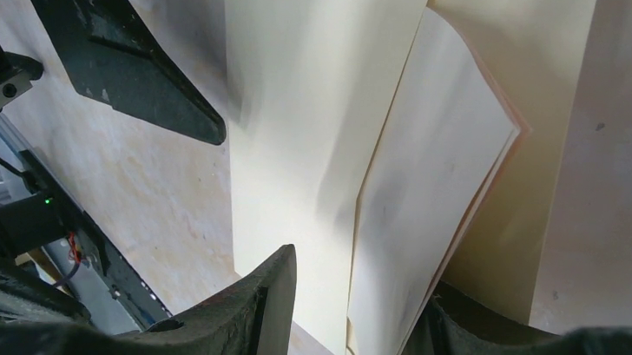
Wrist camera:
<question>Is the whiter sheet at (449, 128) to the gripper's left or to its right?</question>
<answer>right</answer>
<question>What is the distance between the camera and the whiter sheet at (449, 128)? Give it in millimeters. Leave out the unit.</question>
<answer>104</answer>
